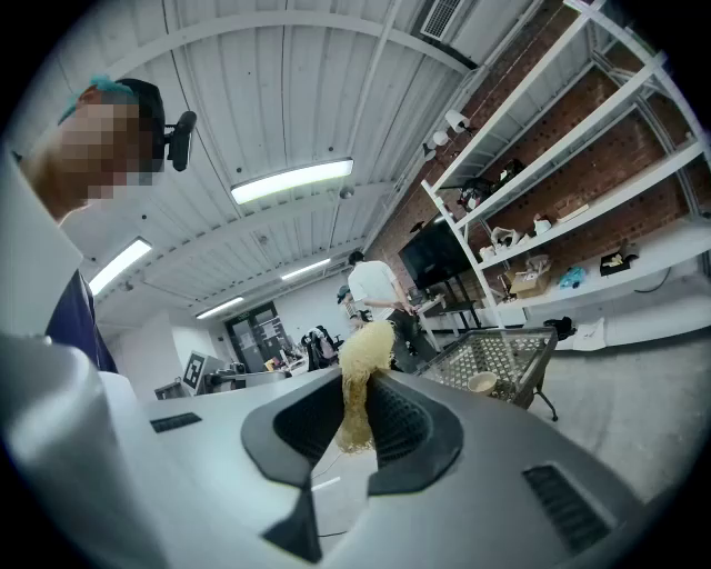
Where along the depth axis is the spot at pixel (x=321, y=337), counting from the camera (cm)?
326.1 cm.
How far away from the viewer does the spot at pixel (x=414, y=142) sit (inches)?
73.7 in.
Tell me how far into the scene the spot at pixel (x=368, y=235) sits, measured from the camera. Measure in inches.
163.0 in.
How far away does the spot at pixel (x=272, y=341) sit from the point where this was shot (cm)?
428.6 cm.
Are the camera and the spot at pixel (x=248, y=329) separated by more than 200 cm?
Yep.
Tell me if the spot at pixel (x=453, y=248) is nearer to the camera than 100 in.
Yep.
